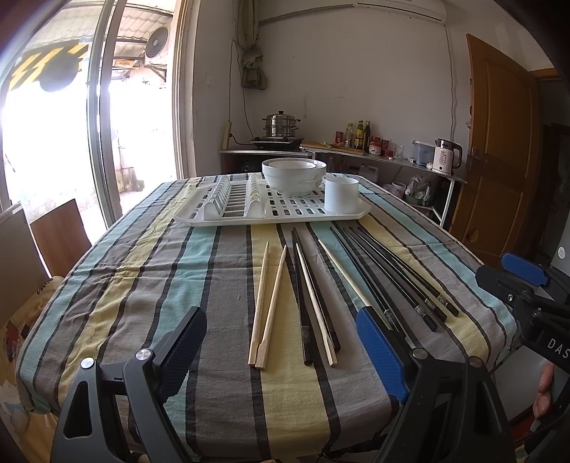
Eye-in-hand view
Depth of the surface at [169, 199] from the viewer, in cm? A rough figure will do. 52 centimeters
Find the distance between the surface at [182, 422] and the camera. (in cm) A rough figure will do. 11 centimeters
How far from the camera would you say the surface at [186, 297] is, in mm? 224 millimeters
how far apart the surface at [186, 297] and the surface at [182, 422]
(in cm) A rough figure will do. 14 centimeters
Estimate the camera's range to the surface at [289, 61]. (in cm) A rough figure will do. 142 centimeters
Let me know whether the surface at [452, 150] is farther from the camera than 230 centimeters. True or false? False
